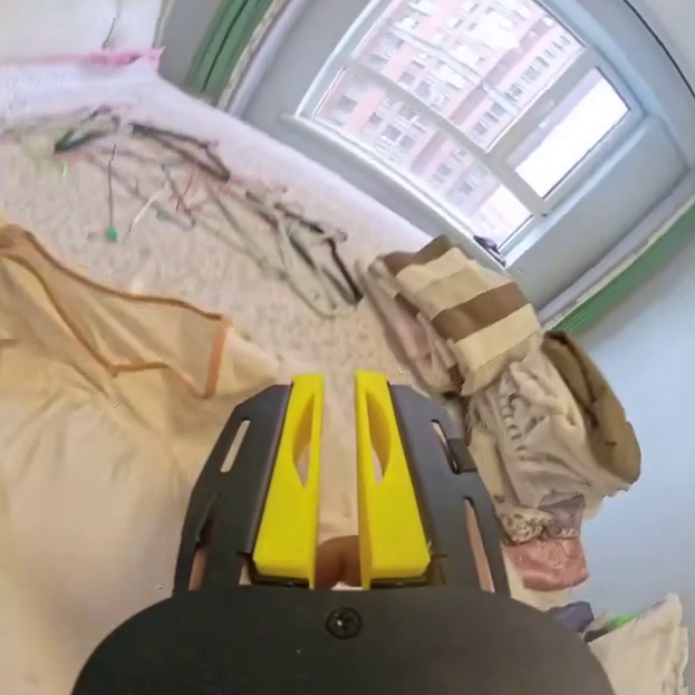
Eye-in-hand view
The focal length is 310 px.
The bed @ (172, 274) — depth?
Maybe 50 centimetres.
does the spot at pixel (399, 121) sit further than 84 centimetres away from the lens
yes
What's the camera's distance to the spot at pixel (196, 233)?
Around 60 centimetres.
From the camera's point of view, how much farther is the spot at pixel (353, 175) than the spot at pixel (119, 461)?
Around 176 centimetres deeper.
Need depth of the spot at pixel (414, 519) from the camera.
6 centimetres, roughly.
